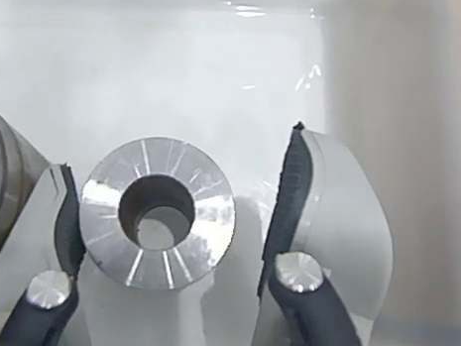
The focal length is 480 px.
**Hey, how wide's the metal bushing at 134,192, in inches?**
1.5

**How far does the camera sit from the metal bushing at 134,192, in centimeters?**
12.2

